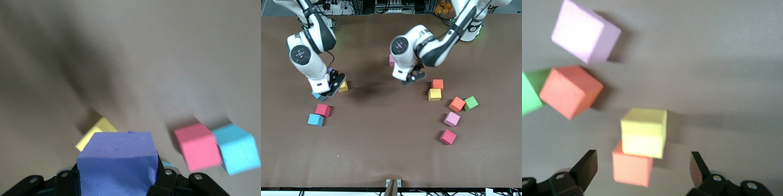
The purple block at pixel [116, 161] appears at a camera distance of 11.6 cm.
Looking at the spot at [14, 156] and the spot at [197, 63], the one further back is the spot at [14, 156].
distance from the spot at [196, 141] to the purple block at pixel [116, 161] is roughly 20.9 cm
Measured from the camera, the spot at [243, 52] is 30.3 cm away.
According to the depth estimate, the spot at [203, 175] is 10.4 cm from the camera.
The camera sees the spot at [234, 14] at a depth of 29.2 cm.
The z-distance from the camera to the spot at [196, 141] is 28.0 cm.
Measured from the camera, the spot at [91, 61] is 32.1 cm away.
